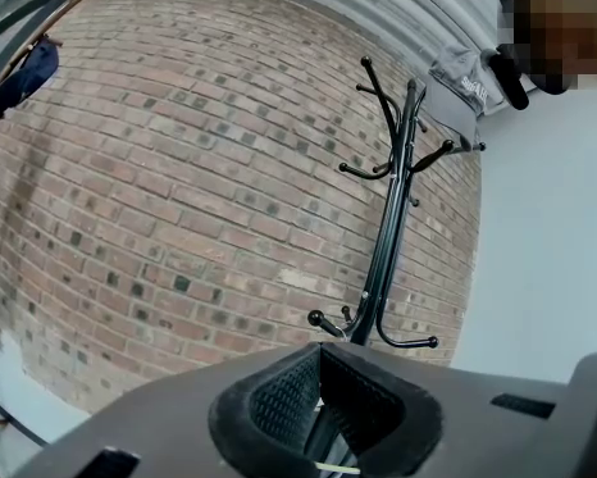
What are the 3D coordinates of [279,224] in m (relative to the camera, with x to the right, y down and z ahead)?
(-0.057, -0.043, 0.587)

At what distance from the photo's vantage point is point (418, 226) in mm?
749

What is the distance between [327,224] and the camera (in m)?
0.630

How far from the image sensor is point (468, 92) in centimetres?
22.5

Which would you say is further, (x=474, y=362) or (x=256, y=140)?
(x=474, y=362)

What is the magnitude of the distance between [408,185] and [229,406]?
1.441 ft

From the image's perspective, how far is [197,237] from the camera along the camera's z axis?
0.522 metres

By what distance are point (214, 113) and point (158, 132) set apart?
0.608 ft

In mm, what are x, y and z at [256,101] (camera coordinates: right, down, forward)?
(-150, -469, 591)

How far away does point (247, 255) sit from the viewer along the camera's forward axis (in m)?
0.556

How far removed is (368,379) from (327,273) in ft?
1.860

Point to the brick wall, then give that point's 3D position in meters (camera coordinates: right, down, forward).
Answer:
(163, 176), at (-0.396, -0.184, 0.504)

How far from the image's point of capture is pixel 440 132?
0.861 meters

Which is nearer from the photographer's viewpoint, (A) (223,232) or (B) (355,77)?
(A) (223,232)

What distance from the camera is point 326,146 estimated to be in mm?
649

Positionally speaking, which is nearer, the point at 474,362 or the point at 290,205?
the point at 290,205

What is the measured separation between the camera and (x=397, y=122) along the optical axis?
1.331 feet

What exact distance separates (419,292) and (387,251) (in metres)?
0.574
